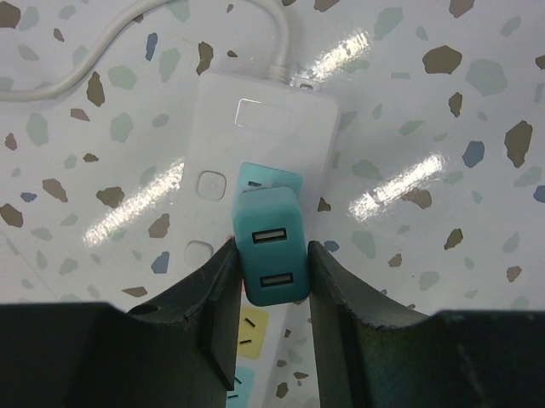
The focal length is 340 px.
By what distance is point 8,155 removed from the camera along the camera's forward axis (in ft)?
0.738

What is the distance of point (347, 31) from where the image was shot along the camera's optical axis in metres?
0.191

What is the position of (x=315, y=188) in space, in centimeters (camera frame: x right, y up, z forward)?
(1.9, 1.1, 18.0)

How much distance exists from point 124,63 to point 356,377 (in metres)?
0.217

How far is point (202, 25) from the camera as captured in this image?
0.647 feet

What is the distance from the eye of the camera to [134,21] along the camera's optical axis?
200 millimetres

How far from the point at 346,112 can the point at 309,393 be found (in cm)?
19.8

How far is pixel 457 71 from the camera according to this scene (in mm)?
190

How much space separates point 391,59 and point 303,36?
0.052 m

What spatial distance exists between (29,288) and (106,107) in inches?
5.83

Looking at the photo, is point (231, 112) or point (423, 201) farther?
point (423, 201)

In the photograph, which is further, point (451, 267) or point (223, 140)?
point (451, 267)

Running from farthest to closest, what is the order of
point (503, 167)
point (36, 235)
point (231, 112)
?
point (36, 235), point (503, 167), point (231, 112)

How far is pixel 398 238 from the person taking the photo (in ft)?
0.698

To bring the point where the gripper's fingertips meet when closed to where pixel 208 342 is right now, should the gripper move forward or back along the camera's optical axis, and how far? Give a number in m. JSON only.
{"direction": "back", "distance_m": 0.073}

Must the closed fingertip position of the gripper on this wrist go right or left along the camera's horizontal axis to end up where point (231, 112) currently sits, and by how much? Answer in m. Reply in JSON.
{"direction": "left", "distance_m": 0.024}

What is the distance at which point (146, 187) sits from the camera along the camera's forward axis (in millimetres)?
221

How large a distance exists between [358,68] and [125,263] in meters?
0.199

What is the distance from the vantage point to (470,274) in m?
0.213

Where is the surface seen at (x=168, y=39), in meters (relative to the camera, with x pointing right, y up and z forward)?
(-0.067, 0.103, 0.201)

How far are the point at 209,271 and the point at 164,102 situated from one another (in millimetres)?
144

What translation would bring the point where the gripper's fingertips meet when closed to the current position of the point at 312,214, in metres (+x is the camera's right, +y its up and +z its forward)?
(0.020, 0.015, 0.035)

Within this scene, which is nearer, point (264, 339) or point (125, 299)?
point (264, 339)

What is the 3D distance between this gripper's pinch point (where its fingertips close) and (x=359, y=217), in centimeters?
8.3

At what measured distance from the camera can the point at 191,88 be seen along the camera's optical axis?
20.5 cm

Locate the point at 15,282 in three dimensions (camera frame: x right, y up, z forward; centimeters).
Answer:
(-19.5, -5.4, 24.5)

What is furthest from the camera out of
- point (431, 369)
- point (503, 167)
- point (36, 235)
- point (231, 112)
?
point (36, 235)
